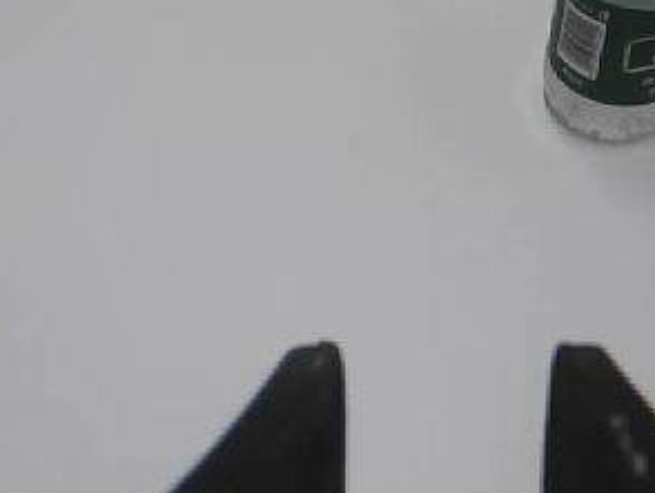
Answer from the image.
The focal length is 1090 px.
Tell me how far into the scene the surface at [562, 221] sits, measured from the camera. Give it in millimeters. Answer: 425 millimeters
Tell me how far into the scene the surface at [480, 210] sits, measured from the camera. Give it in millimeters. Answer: 431 millimeters
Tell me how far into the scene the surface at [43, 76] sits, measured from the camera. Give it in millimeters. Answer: 485 millimeters
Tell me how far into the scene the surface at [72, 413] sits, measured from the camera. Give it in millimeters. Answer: 391 millimeters
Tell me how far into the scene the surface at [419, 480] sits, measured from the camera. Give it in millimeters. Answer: 369 millimeters
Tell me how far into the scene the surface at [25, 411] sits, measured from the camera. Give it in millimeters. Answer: 392 millimeters
